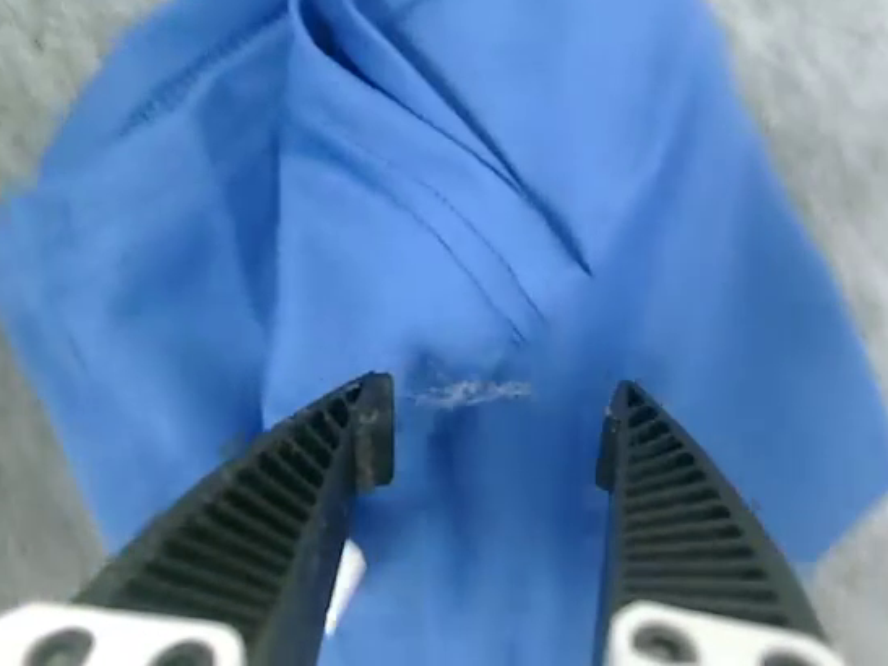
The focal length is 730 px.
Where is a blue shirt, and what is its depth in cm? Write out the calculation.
Pixel: (458, 195)
Opposite edges: (67, 457), (760, 142)
Apparent span = √((760 − 67)² + (457 − 142)²) = 761 px
Real span ≈ 16.9 cm
Distance from the camera = focal length × real span ÷ apparent span = 730 × 16.9 ÷ 761 = 16.2 cm
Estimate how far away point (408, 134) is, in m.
0.15
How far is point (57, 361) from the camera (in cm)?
15.7
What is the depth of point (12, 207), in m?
0.15
